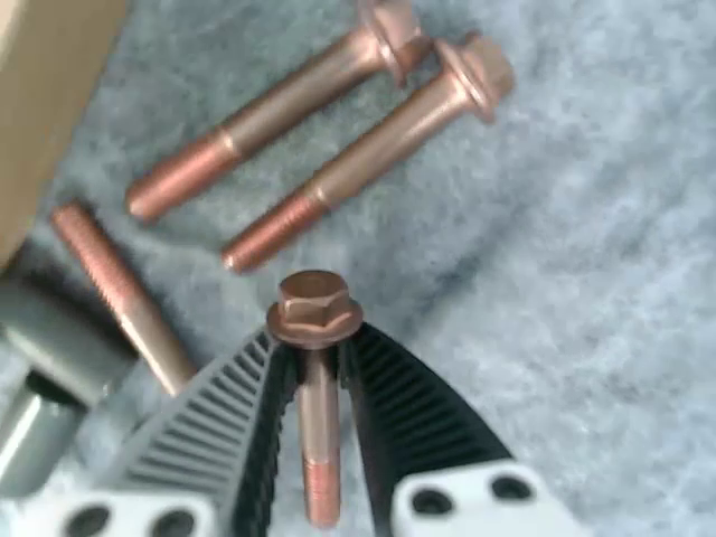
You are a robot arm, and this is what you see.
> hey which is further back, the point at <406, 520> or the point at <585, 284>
point at <585, 284>
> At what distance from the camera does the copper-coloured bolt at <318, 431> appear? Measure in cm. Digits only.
12.6
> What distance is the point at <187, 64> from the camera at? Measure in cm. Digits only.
12.1
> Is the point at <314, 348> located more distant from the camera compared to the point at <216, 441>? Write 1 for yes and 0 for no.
1
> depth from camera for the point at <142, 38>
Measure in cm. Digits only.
11.9
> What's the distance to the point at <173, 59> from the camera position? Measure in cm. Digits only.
12.1
